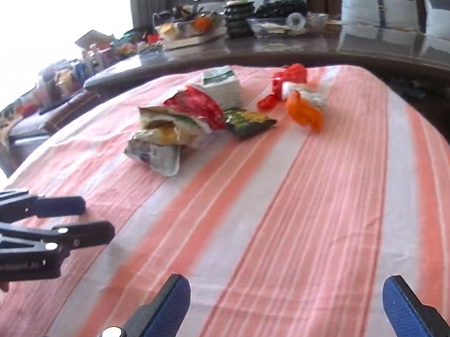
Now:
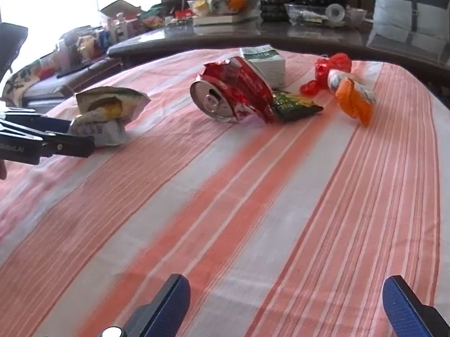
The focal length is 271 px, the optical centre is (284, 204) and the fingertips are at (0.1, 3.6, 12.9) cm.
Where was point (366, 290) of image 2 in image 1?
[308, 284]
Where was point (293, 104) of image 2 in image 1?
[247, 122]
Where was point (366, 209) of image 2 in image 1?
[311, 211]
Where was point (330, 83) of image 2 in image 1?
[283, 96]
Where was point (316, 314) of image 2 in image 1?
[261, 308]
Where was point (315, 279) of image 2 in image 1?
[262, 278]
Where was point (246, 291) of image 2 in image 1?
[203, 293]
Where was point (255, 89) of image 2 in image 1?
[207, 114]
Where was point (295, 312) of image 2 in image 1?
[244, 307]
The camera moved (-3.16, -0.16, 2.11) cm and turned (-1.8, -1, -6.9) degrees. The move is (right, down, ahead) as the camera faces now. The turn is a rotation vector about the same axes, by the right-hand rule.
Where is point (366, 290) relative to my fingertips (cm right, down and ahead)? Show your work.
Match in image 1: (308, 284)
Lens distortion: too large to triangulate
Depth by eye: about 12.8 cm
Right of the camera: about 4.2 cm
Down from the camera: about 4.3 cm
Offset = (right, down, depth) - fingertips = (4.2, 4.3, 12.8) - (0.1, 3.6, 12.9) = (4.1, 0.7, -0.1) cm
If I closed now, would that point be between the fingertips? maybe
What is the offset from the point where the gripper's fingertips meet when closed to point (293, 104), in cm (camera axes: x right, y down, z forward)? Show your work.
Match in image 1: (247, 122)
Lens distortion: small
With the camera's turn undone = (247, 122) rotated by (1.8, 1, 6.9) degrees = (262, 109)
Parallax in x = 262 - 293 = -31 px
Pixels from centre = 262 - 284 = -22 px
Depth = (focal length * move right - pixels from centre * move ahead) / parallax = (271 * (-3.16) - (-22) * 2.11) / (-31) = (-856.36 - (-46.42)) / (-31) = -809.94 / (-31) = 26.1 cm
Right of the camera: about 1.0 cm
Down from the camera: about -10.2 cm
Offset = (right, down, depth) - fingertips = (1.0, -10.2, 26.1) - (0.1, 3.6, 12.9) = (0.9, -13.8, 13.2) cm
If I closed now, would that point be between the fingertips? no
